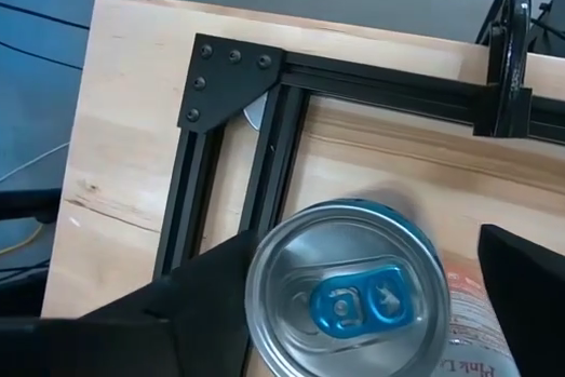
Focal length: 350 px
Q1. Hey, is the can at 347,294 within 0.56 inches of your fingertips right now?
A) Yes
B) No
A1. B

